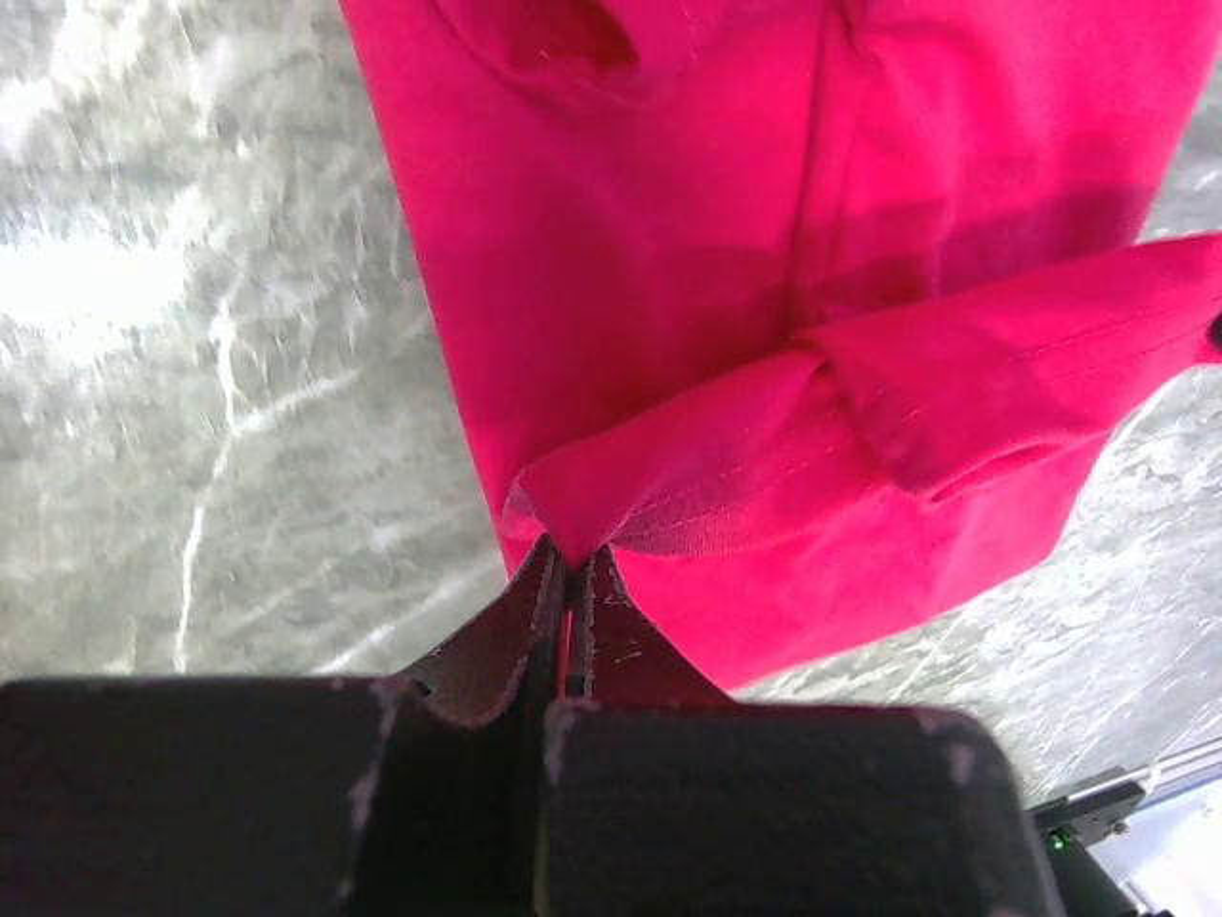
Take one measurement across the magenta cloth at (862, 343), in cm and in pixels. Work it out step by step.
Actual size ≈ 16.6 cm
Edges: (443, 343), (1209, 343)
Size in pixels = 1209 − 443 = 766 px
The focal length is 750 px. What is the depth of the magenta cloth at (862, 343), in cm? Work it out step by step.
Distance = focal length × actual size / size in pixels = 750 × 16.6 / 766 = 16.3 cm
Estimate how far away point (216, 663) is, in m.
0.191
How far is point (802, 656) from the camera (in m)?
0.219
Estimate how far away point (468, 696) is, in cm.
7.2
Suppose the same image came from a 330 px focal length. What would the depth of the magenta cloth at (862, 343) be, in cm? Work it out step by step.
Distance = focal length × actual size / size in pixels = 330 × 16.6 / 766 = 7.2 cm
